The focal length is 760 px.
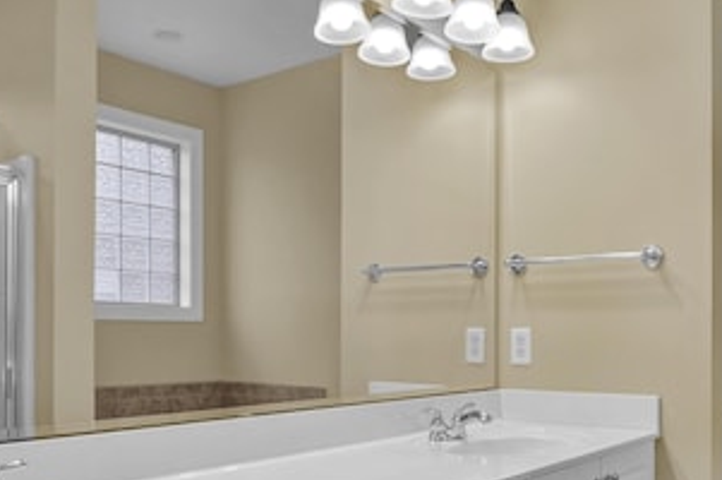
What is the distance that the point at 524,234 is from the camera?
2.35 m

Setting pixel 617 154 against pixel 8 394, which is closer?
pixel 8 394

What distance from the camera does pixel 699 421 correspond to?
1915 mm

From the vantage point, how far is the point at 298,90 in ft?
6.02

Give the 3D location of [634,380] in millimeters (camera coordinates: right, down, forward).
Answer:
(781, 399, 2053)

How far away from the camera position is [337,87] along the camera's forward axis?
1.96 meters

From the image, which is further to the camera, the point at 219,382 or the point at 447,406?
the point at 447,406

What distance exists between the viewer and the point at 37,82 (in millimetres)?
1338

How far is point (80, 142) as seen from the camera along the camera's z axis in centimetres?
139

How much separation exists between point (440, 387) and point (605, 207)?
72 centimetres

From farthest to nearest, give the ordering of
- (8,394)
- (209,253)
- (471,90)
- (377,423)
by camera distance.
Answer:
(471,90) → (377,423) → (209,253) → (8,394)

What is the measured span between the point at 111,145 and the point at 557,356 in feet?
4.58

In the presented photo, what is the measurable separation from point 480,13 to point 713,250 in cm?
90

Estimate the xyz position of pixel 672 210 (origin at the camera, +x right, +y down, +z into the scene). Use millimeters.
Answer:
(865, -82, 2034)

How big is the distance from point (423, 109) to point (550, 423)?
3.30ft

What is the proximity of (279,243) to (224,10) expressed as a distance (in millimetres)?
494

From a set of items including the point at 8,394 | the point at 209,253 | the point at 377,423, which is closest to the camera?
the point at 8,394

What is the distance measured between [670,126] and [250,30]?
114cm

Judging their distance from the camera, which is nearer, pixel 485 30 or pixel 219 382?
pixel 219 382

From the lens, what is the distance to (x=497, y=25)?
2238 mm

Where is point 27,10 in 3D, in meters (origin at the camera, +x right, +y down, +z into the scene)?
(-0.53, -0.36, 1.35)

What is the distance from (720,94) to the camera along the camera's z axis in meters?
2.08

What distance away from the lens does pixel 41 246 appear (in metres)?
1.32
